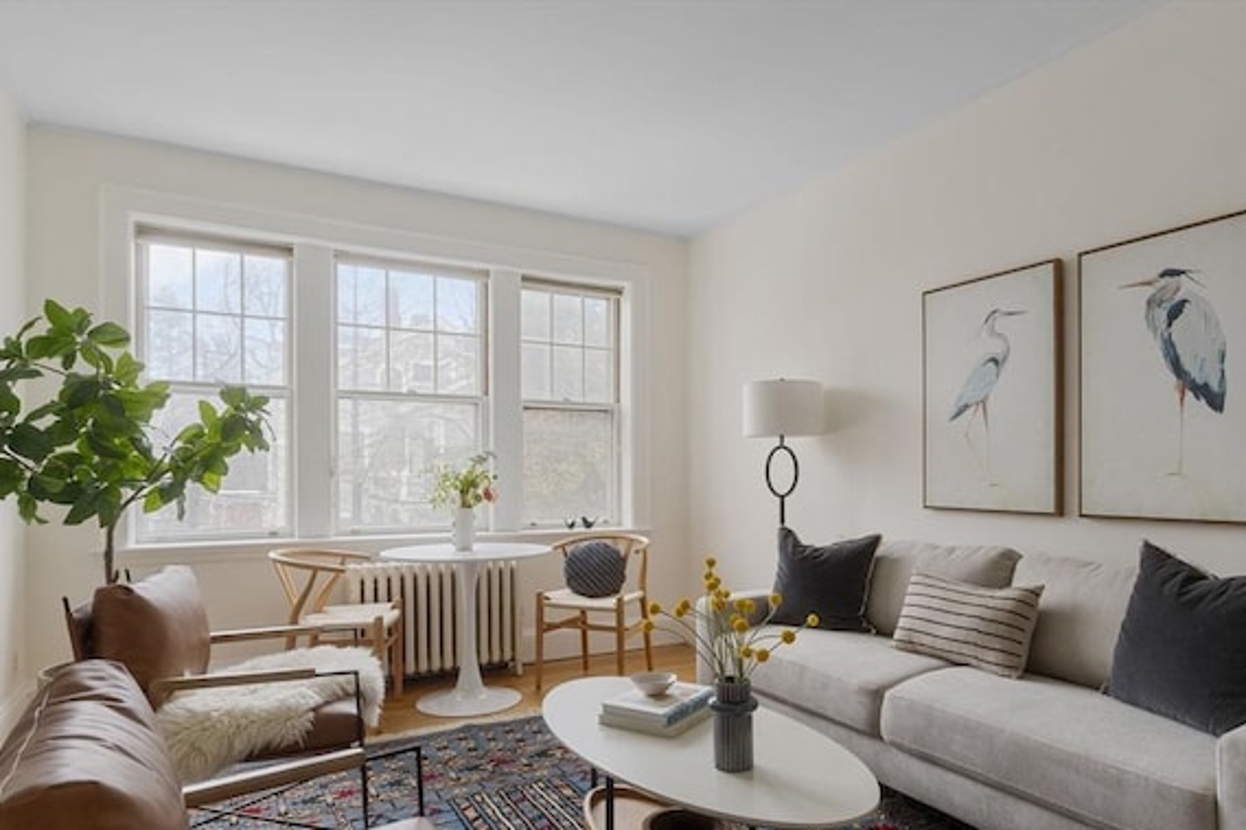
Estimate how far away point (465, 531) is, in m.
3.949
